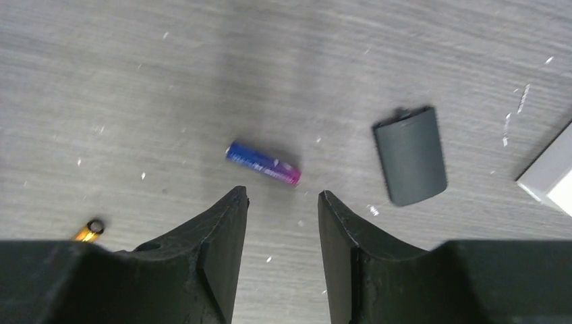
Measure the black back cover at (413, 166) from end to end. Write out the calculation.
Physical size ≈ 6.0 cm
Edges: (401, 108), (421, 200)
Apparent size = √((421 − 401)² + (200 − 108)²) = 94 px
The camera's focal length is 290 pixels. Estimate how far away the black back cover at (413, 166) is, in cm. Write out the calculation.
Distance from the camera = focal length × physical size / apparent size = 290 × 6.0 / 94 = 18.5 cm
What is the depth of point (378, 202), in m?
0.19
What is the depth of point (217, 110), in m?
0.16
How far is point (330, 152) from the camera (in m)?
0.18
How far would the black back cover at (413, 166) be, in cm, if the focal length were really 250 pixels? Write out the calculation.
Distance from the camera = focal length × physical size / apparent size = 250 × 6.0 / 94 = 16.0 cm
